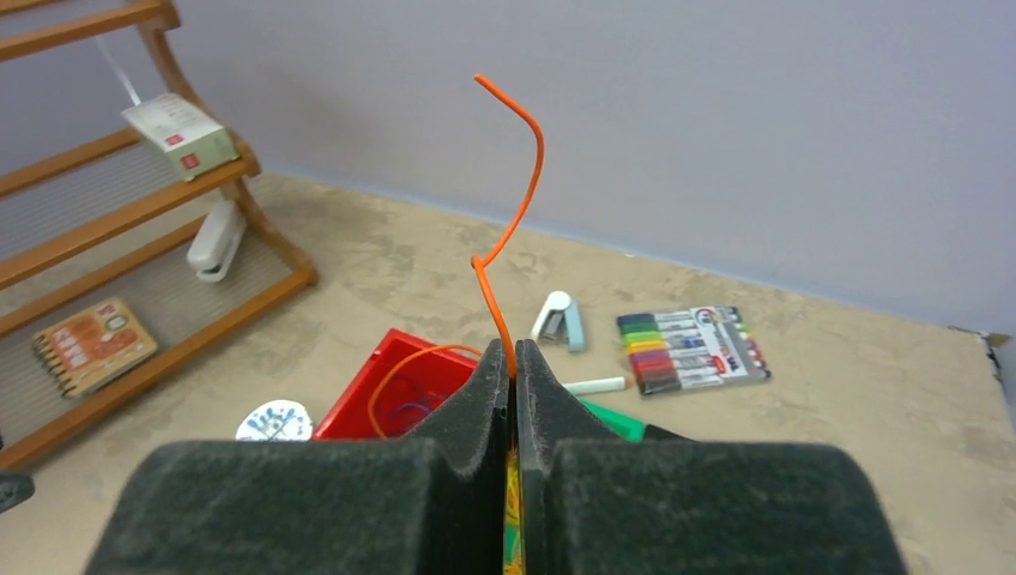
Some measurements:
Which way should the camera turn, right or left, for the spiral notebook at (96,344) to still be visible after whatever is at the centre of the current view has left the frame? left
In a list sorted by increasing x-coordinate, would an object exactly at the image centre come before or after the spiral notebook? after
